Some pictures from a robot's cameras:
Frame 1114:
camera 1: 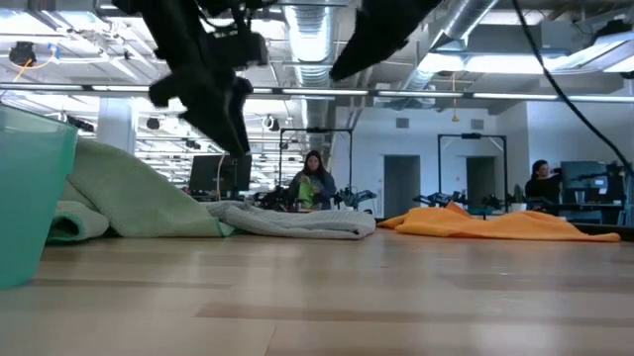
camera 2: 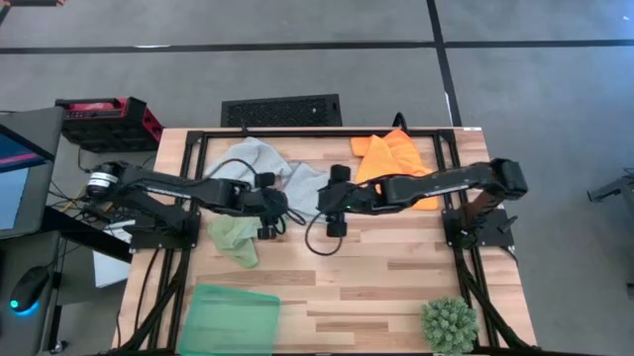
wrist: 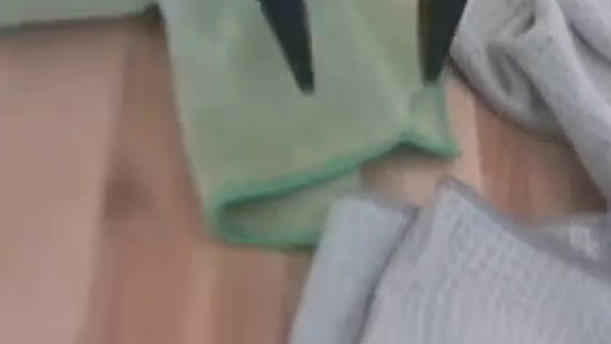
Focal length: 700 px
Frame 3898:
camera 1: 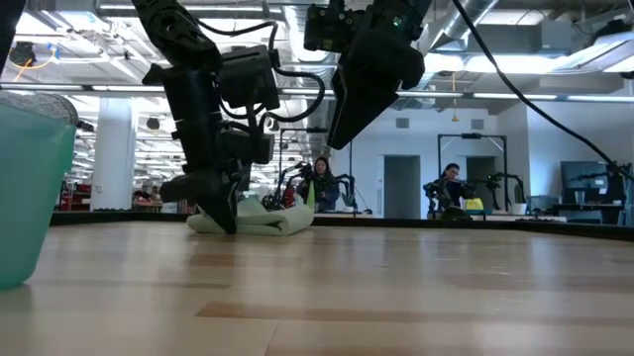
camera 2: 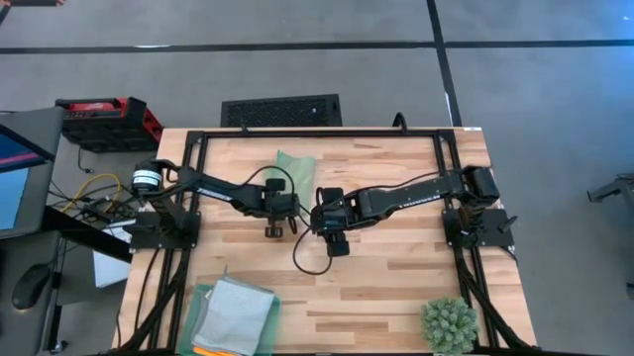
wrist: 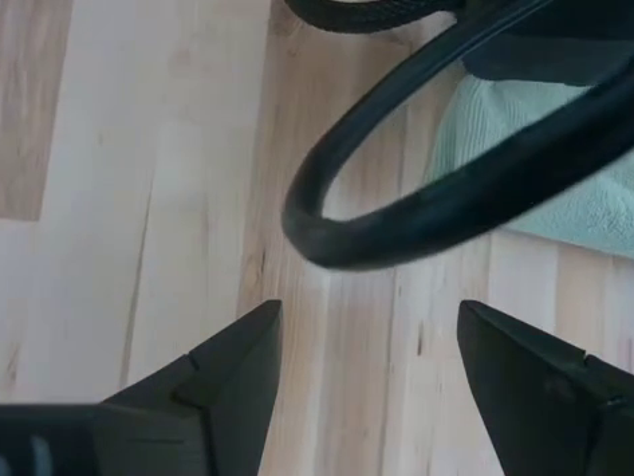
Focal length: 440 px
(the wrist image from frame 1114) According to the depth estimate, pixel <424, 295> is thirty-one centimetres from the camera.
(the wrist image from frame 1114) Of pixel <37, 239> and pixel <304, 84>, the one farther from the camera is pixel <37, 239>.
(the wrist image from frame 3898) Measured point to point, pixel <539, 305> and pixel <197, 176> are nineteen centimetres apart.
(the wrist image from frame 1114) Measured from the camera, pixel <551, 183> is thirty-six centimetres away.
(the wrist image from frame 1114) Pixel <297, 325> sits twenty-nine centimetres from the camera.
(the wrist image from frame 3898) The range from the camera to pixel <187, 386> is six centimetres.
